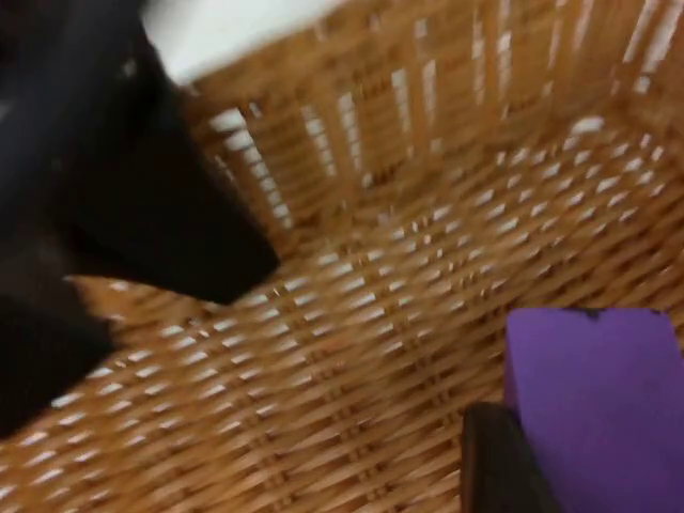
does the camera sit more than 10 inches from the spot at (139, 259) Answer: Nope.
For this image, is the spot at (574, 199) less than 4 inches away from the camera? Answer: Nope.
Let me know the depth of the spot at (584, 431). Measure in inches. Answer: The depth is 4.2 inches.
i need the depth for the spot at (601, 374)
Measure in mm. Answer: The depth is 114 millimeters.
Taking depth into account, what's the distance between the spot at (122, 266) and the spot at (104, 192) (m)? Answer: Somewhere around 0.026 meters.
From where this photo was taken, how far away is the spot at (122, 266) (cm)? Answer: Estimated at 17.8 centimeters.
